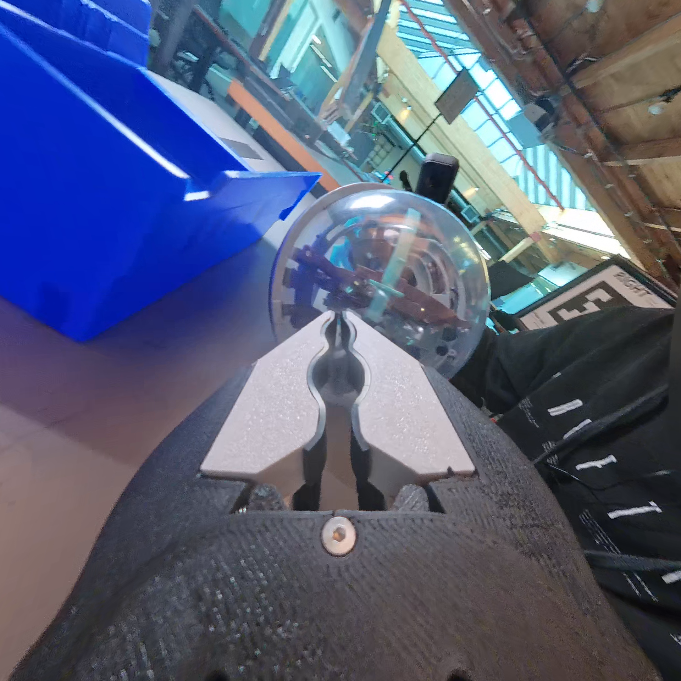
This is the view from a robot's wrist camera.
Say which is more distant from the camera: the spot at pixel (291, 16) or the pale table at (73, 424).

spot at pixel (291, 16)

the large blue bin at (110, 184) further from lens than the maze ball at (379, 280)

Nope

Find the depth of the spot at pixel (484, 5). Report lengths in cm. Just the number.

371.5

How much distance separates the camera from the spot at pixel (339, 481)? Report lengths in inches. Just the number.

7.5

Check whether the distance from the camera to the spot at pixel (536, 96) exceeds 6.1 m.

Nope

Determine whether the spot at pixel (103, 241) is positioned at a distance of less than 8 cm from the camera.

Nope

